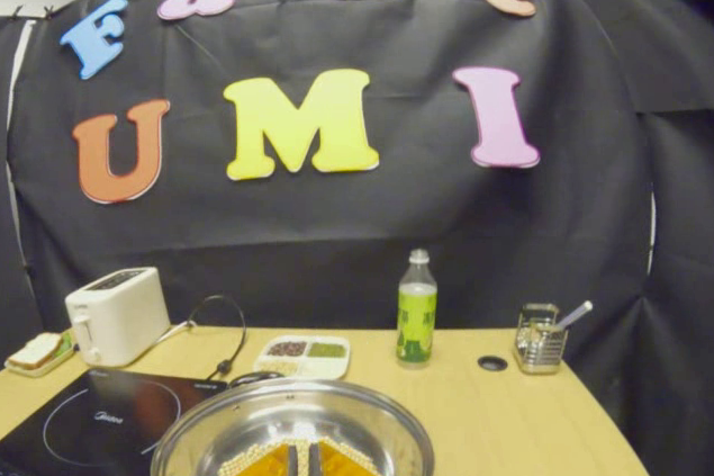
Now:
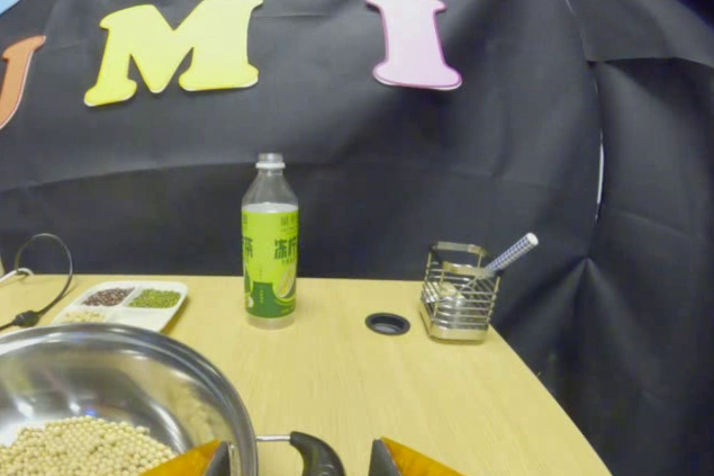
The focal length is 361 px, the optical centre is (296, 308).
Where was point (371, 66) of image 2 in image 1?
[469, 149]
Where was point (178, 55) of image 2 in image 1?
[307, 135]
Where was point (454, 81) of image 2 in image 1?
[534, 158]
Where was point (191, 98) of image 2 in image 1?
[324, 177]
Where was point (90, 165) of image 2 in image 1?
[241, 233]
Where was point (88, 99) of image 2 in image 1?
[230, 173]
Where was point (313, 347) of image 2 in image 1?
[448, 383]
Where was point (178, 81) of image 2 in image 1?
[311, 161]
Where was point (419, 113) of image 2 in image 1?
[508, 186]
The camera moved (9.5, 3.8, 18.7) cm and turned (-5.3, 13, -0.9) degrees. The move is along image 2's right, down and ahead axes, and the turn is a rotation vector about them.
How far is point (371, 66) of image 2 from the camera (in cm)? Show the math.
In image 1: (469, 149)
Lens distortion: too large to triangulate
Depth ≈ 50.2 cm
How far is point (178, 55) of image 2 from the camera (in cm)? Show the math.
In image 1: (307, 135)
Lens distortion: too large to triangulate
Depth ≈ 50.8 cm
